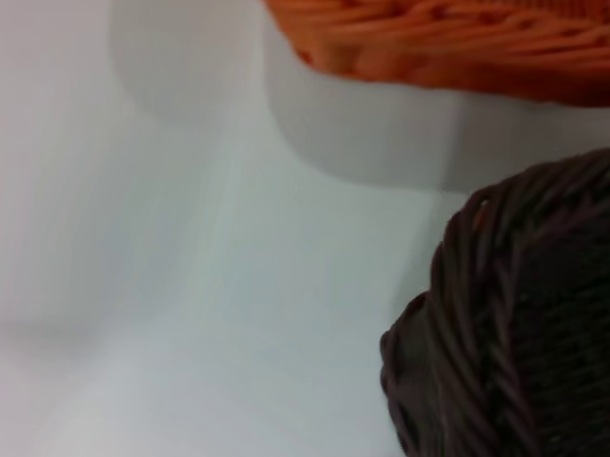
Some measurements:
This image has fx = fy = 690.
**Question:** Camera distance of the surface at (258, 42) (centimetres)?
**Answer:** 27.4

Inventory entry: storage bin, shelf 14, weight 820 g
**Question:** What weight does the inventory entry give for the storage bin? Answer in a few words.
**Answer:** 820 g

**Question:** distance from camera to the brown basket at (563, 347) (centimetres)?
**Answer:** 26.9

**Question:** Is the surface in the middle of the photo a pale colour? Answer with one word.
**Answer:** Yes

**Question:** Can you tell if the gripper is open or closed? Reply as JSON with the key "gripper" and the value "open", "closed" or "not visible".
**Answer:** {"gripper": "not visible"}

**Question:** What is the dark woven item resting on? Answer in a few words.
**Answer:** a plain whitish surface

